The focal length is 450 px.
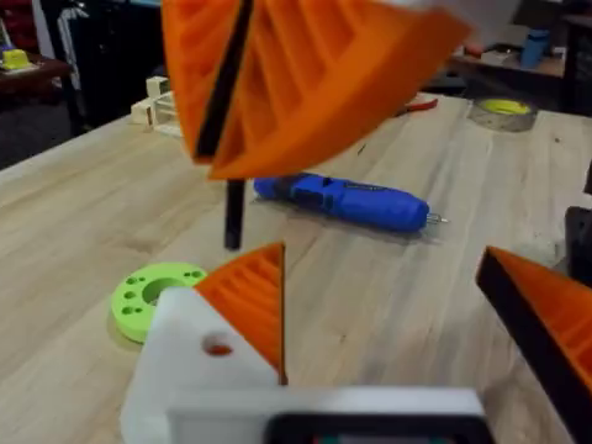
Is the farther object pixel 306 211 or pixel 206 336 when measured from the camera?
pixel 306 211

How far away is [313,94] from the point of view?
0.098m

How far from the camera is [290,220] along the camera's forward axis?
0.524m

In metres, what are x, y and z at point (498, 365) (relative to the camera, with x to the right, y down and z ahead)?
(0.159, 0.113, 0.360)

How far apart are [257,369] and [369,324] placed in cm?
28.7

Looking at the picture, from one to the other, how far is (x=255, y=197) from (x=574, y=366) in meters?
0.467

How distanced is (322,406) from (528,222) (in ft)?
1.723

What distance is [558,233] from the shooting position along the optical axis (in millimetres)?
520

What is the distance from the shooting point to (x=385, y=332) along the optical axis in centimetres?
38.4

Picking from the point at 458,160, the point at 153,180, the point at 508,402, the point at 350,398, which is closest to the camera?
the point at 350,398

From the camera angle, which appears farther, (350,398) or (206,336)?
(206,336)

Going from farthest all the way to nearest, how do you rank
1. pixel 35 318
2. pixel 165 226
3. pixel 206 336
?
pixel 165 226, pixel 35 318, pixel 206 336

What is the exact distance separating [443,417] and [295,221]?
44.0cm

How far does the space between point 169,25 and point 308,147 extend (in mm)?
65

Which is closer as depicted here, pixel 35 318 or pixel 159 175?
pixel 35 318

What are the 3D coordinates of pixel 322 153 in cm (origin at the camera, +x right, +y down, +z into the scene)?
(0.6, -1.7, 11.1)

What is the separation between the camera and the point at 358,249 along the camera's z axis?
0.480m

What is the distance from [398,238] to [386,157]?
0.210 metres

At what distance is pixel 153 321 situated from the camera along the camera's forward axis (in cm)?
11.4

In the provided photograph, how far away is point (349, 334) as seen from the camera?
1.244 feet

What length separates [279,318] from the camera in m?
0.129

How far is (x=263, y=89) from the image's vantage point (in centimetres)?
11.1

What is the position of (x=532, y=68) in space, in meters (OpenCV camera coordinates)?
(0.961, -0.625, 1.883)
